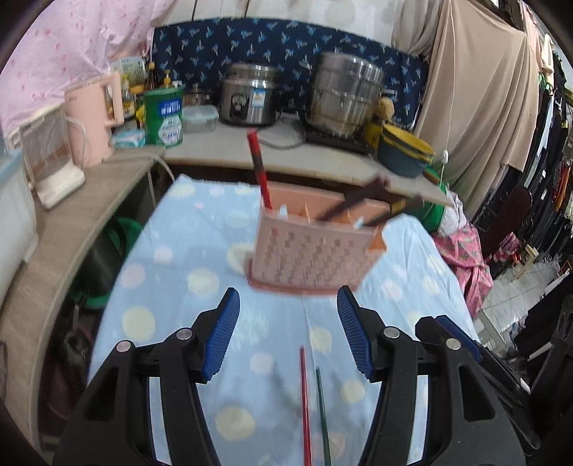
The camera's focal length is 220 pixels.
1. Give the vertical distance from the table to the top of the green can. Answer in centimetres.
approximately 17.6cm
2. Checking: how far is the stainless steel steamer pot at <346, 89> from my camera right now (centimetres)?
approximately 61.6cm
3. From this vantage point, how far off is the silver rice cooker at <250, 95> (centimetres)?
approximately 68.5cm
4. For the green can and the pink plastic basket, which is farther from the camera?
the green can
